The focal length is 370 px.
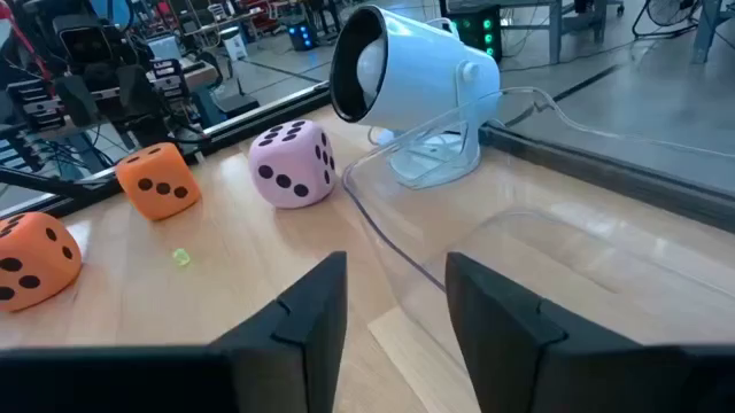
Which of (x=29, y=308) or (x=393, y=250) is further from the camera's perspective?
(x=29, y=308)

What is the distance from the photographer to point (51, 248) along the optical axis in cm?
40.6

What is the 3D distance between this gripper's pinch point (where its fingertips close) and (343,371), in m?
0.162

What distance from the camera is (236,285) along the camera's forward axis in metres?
0.347

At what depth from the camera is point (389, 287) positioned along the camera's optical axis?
0.966 ft

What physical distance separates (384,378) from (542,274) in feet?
0.438

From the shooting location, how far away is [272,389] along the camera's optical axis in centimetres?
4.4

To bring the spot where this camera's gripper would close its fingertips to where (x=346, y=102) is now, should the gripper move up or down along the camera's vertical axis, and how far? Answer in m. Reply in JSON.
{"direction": "up", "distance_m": 0.125}

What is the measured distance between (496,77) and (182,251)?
388mm

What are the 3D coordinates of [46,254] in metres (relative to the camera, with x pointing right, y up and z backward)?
(-0.345, -0.051, -0.399)

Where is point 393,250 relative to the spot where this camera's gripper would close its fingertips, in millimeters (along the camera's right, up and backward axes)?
(15, -20, -221)

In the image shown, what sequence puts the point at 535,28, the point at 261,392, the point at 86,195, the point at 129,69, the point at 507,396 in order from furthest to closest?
the point at 535,28
the point at 86,195
the point at 129,69
the point at 507,396
the point at 261,392

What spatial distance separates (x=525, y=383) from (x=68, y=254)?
0.529 metres

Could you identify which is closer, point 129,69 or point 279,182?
point 279,182

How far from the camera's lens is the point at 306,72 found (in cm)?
426.5

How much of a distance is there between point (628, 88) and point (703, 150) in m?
0.935

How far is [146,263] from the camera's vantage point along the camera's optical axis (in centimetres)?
42.2

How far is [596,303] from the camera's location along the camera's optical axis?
0.236m

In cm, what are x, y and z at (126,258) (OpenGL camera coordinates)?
(-28.4, -6.1, -44.1)

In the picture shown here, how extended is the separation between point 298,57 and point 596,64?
3429 mm

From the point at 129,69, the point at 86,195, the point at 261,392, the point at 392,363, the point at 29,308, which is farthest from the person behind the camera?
the point at 86,195

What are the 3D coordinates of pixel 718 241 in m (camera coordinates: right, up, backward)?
(0.239, -0.023, -0.249)

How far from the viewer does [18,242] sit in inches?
14.98

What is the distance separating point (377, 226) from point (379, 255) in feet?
0.144

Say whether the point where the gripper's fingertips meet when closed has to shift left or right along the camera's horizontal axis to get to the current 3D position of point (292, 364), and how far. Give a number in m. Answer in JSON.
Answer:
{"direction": "left", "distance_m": 0.021}

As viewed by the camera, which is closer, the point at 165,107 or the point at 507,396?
the point at 507,396

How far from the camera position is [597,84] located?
8.789 feet
